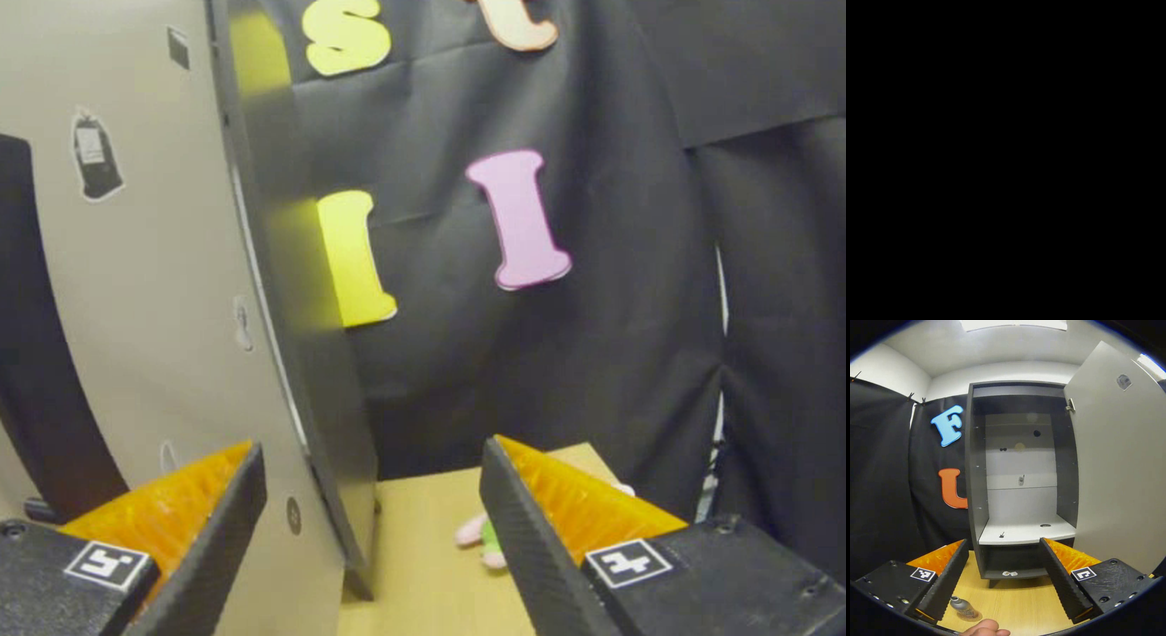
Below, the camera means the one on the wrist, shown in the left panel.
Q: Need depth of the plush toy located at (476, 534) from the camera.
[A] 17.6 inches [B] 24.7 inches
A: [B]
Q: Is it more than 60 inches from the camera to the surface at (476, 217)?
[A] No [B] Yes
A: [A]
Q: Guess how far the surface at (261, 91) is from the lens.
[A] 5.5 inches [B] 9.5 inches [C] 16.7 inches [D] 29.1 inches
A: [C]
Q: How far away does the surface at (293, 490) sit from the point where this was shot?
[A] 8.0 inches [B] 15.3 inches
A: [B]
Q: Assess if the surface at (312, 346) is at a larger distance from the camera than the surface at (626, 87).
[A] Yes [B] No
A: [B]
